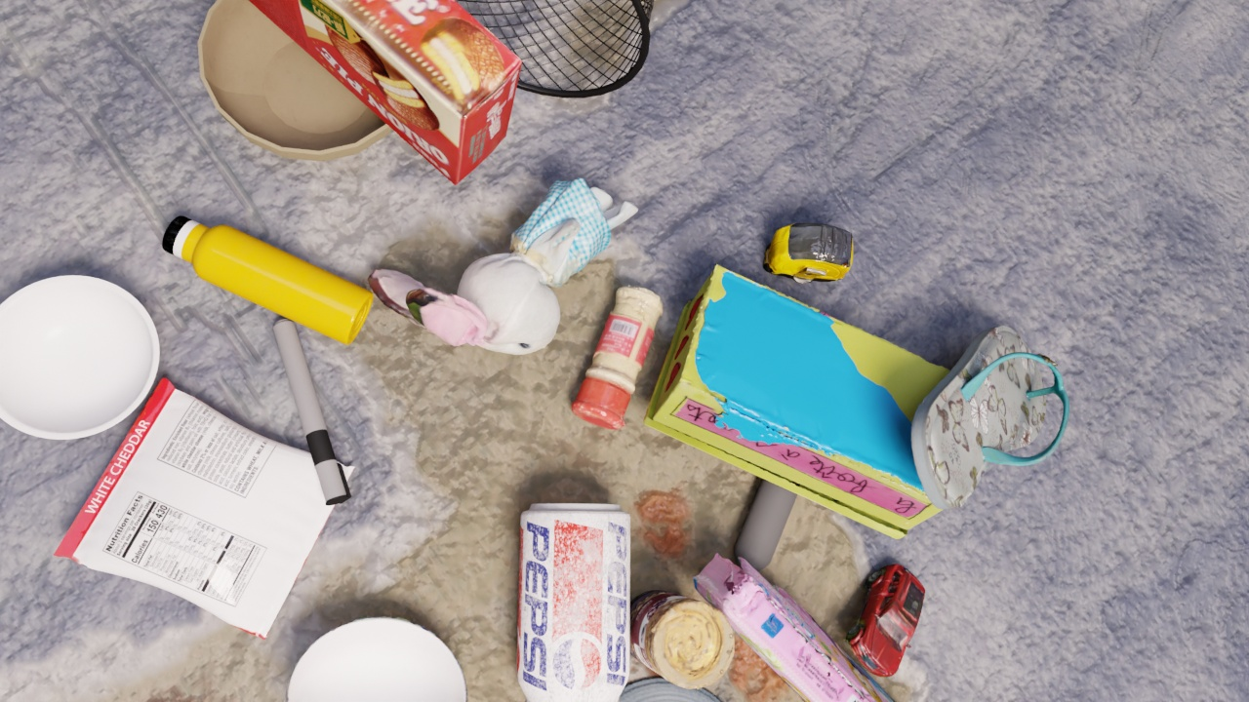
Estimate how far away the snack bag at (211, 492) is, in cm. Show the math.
Opposite edges: (105, 469), (300, 572)
Actual span ≈ 15.0 cm
Span in the image = √((300 − 105)² + (572 − 469)²) = 221 px
Focal length ≈ 900 px
Depth = focal length × actual span ÷ span in the image = 900 × 15.0 ÷ 221 = 61.1 cm
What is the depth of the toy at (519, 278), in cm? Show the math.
Opposite edges: (410, 319), (637, 208)
Actual span ≈ 18.9 cm
Span in the image = √((637 − 410)² + (319 − 208)²) = 253 px
Depth = focal length × actual span ÷ span in the image = 900 × 18.9 ÷ 253 = 67.2 cm
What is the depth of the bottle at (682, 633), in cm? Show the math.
Opposite edges: (630, 639), (734, 639)
Actual span ≈ 7.2 cm
Span in the image = 734 − 630 = 104 px
Depth = focal length × actual span ÷ span in the image = 900 × 7.2 ÷ 104 = 62.3 cm
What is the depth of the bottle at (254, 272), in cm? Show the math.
Opposite edges: (165, 230), (364, 322)
Actual span ≈ 15.8 cm
Span in the image = √((364 − 165)² + (322 − 230)²) = 219 px
Depth = focal length × actual span ÷ span in the image = 900 × 15.8 ÷ 219 = 64.9 cm
